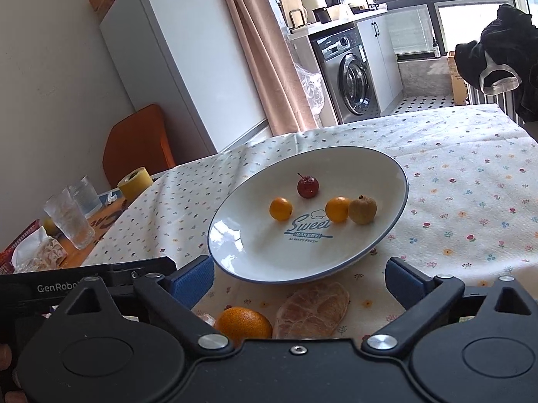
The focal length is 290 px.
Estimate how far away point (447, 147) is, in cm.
32.8
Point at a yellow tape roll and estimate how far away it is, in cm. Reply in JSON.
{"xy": [134, 183], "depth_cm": 55.2}
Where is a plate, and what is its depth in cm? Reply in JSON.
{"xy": [254, 247], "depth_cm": 28.8}
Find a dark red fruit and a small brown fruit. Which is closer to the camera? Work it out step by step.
Dark red fruit: at (308, 187), depth: about 32.5 cm
Small brown fruit: at (361, 209), depth: about 25.4 cm
Compare the depths: 25.4 < 32.5
Closer to the camera: small brown fruit
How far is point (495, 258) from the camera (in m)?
0.181
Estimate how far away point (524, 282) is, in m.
0.149
